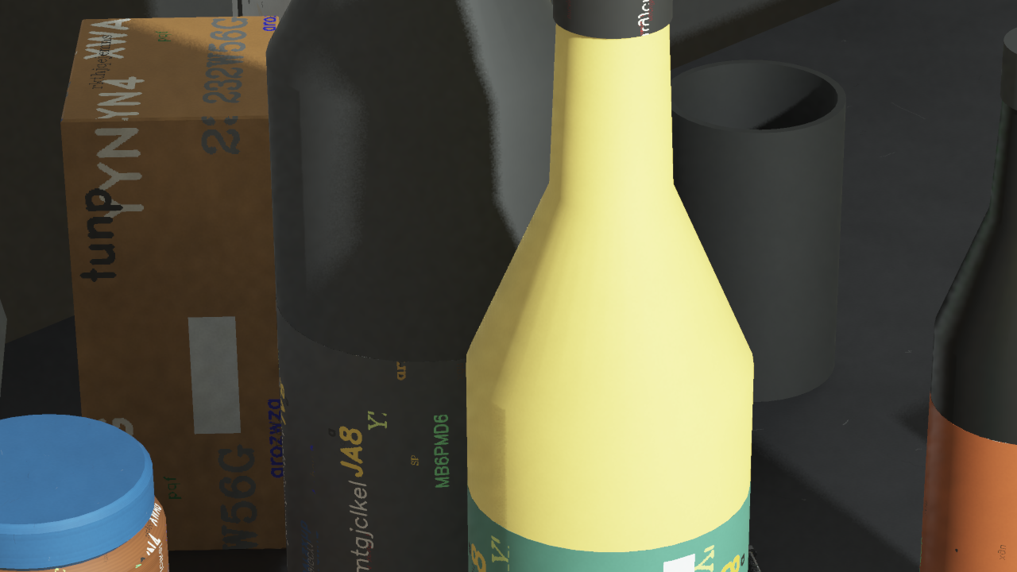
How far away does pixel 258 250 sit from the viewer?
1.103 m

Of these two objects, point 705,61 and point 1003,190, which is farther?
point 705,61

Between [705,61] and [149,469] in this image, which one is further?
[705,61]

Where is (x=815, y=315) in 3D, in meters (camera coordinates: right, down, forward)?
(0.114, 0.011, 1.241)

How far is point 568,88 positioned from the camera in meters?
0.838

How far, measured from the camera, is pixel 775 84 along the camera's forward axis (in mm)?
1256

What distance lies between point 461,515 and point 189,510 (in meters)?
0.198

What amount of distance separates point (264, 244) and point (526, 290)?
0.258m

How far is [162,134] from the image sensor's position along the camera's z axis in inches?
42.63

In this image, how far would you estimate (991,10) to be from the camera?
62.51 inches

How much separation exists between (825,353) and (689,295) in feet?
1.332

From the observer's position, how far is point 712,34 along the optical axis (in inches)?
71.98

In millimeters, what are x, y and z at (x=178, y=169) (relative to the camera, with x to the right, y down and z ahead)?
(-107, -38, 1088)

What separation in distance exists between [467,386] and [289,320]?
0.342 feet

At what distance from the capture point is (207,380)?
44.25 inches

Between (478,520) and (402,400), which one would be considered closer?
(478,520)

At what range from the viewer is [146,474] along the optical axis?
942 millimetres
